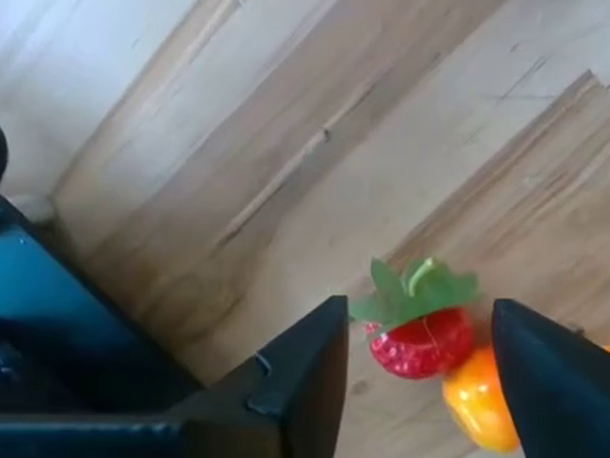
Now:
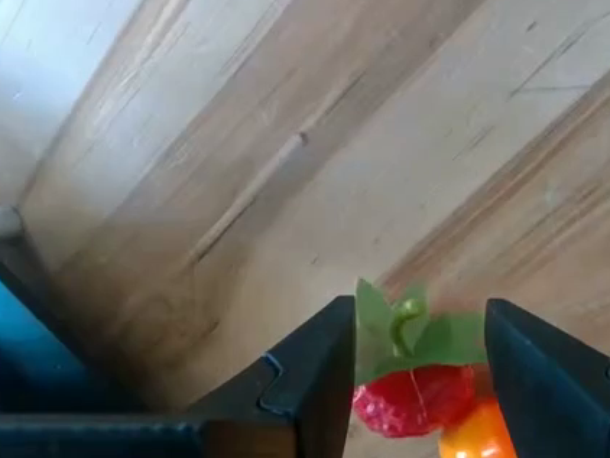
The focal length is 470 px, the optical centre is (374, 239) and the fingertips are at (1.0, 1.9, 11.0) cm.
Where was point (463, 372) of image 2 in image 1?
[463, 322]
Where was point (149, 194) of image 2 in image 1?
[185, 181]
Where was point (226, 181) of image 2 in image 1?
[256, 170]
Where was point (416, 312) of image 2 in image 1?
[434, 267]
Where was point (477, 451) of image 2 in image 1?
[476, 386]
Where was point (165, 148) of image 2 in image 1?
[202, 140]
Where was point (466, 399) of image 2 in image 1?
[465, 346]
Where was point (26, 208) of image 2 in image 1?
[61, 196]
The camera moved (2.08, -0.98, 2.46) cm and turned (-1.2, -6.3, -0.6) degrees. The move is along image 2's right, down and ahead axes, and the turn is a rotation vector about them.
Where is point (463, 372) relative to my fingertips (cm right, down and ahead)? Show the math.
In image 1: (463, 322)
Lens distortion: small
Without the rotation = (463, 322) rotated by (1.2, 6.3, 0.6) degrees = (517, 315)
Shift in y = 315 − 372 = -57 px
Pixels from centre = 315 − 239 = 76 px
Depth = (focal length × move down − pixels from centre × move ahead) / shift = (470 × (-0.98) − 76 × 2.46) / (-57) = (-460.6 − 186.96) / (-57) = -647.56 / (-57) = 11.4 cm
Right of the camera = (x − centre x) × depth / focal length = (463 − 374) × 11.4 / 470 = 2.2 cm
Down from the camera = (y − centre y) × depth / focal length = (372 − 239) × 11.4 / 470 = 3.2 cm
Offset = (right, down, depth) − fingertips = (2.2, 3.2, 11.4) − (1.0, 1.9, 11.0) = (1.2, 1.3, 0.4) cm
Is that point where the fingertips would close? maybe
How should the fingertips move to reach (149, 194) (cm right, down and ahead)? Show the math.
In image 1: (185, 181)
Lens distortion: small
Without the rotation = (185, 181) rotated by (1.2, 6.3, 0.6) degrees = (243, 172)
Shift in x = 243 − 149 = 94 px
Pixels from centre = 243 − 374 = -131 px
Depth = (focal length × move right − pixels from centre × move ahead) / shift = (470 × 2.08 − (-131) × 2.46) / 94 = (977.6 − (-322.26)) / 94 = 1299.86 / 94 = 13.8 cm
Right of the camera = (x − centre x) × depth / focal length = (149 − 374) × 13.8 / 470 = -6.6 cm
Down from the camera = (y − centre y) × depth / focal length = (194 − 239) × 13.8 / 470 = -1.3 cm
Offset = (right, down, depth) − fingertips = (-6.6, -1.3, 13.8) − (1.0, 1.9, 11.0) = (-7.6, -3.2, 2.8) cm
Is that point where the fingertips would close? no
